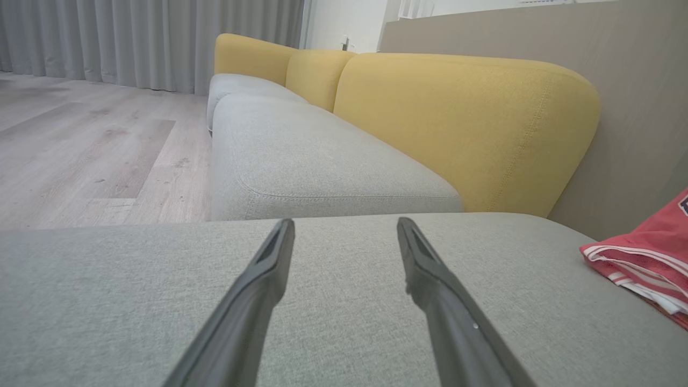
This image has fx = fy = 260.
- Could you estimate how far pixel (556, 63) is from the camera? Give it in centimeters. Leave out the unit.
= 76.3
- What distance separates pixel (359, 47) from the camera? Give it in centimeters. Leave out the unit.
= 185.0
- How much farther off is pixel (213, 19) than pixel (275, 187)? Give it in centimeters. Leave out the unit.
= 225.2
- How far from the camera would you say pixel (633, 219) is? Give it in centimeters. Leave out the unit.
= 62.2
